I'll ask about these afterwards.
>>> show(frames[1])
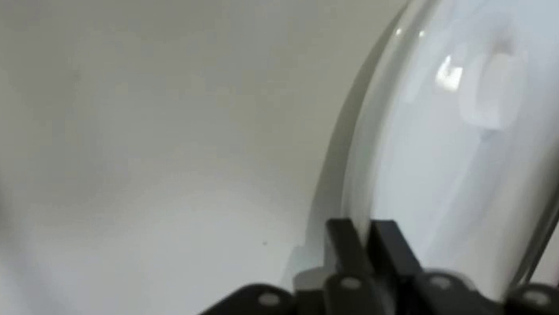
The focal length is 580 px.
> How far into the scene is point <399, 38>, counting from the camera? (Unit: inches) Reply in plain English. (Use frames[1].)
Seen from the camera, point <399, 38> lies at a depth of 7.1 inches.
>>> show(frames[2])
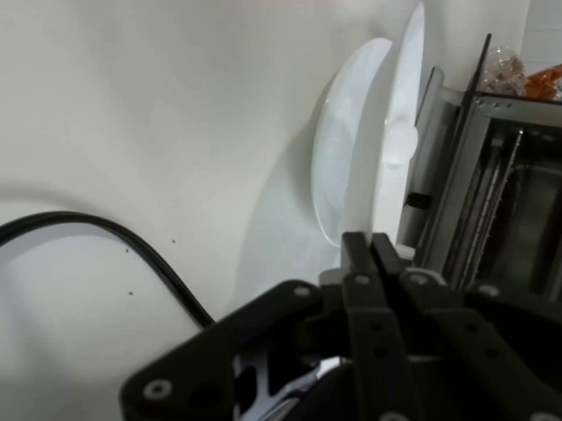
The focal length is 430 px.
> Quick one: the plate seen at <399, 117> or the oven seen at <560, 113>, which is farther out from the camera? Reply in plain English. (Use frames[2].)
Of the oven seen at <560, 113> and the plate seen at <399, 117>, the more remote from the camera is the oven.
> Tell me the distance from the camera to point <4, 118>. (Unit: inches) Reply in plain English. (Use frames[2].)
The picture puts point <4, 118> at a depth of 6.0 inches.
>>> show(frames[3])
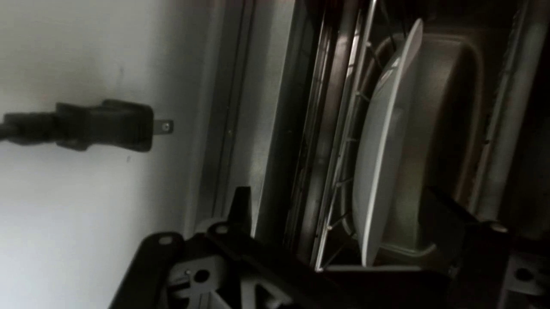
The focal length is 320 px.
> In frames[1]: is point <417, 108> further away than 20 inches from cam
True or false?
false
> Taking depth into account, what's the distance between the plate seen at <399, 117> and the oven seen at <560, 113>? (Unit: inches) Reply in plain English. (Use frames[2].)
The real-world distance between the plate seen at <399, 117> and the oven seen at <560, 113> is approximately 16.9 inches.
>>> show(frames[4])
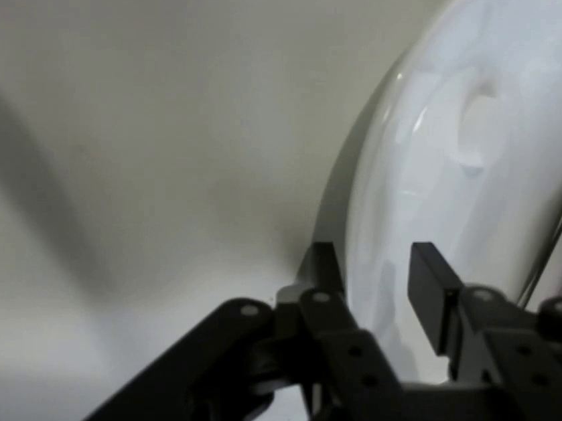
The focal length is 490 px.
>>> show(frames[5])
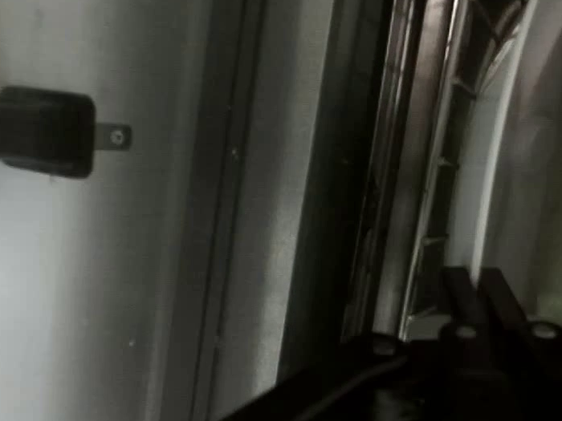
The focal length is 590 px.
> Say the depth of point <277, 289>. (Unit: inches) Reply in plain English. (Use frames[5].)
The distance from the camera to point <277, 289> is 8.1 inches.
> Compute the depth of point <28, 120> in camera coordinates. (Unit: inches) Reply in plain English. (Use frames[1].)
Point <28, 120> is at a depth of 4.8 inches.
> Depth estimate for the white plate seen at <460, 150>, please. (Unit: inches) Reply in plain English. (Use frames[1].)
The white plate seen at <460, 150> appears at a camera distance of 8.8 inches.
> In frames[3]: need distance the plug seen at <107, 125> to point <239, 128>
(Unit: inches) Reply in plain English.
The vector from the plug seen at <107, 125> to point <239, 128> has a length of 3.5 inches.
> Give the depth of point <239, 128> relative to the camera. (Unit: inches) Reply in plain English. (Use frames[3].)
The scene depth at point <239, 128> is 7.5 inches.
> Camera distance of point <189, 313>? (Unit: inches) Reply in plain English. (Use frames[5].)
The distance from the camera to point <189, 313> is 8.1 inches.
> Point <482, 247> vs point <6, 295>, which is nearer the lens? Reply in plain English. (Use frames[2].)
Between point <482, 247> and point <6, 295>, the lens is nearest to point <6, 295>.
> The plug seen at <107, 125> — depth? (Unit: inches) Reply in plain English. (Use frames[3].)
In camera coordinates, the plug seen at <107, 125> has a depth of 4.2 inches.
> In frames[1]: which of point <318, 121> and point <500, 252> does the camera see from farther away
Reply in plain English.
Comparing point <500, 252> and point <318, 121>, the more distant object is point <500, 252>.
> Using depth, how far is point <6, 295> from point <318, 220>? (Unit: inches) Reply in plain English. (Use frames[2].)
The real-world distance between point <6, 295> and point <318, 220> is approximately 7.8 inches.
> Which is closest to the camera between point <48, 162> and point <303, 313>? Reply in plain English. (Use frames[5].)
Point <48, 162> and point <303, 313> differ in depth, and the closer of them is point <48, 162>.
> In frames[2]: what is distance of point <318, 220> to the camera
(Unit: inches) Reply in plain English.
The camera is separated from point <318, 220> by 12.3 inches.
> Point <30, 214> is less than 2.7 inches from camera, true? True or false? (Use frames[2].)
false
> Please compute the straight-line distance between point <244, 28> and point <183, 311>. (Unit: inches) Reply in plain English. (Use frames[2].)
The distance of point <244, 28> from point <183, 311> is about 6.3 inches.
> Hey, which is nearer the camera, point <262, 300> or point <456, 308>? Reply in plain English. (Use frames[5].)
Measured from the camera, the closer of point <262, 300> and point <456, 308> is point <456, 308>.
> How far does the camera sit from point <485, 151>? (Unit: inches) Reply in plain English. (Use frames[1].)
The camera is separated from point <485, 151> by 9.3 inches.
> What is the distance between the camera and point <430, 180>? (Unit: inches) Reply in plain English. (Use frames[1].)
The distance from the camera to point <430, 180> is 8.6 inches.
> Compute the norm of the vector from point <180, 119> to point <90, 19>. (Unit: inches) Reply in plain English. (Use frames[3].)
Point <180, 119> and point <90, 19> are 2.5 inches apart.
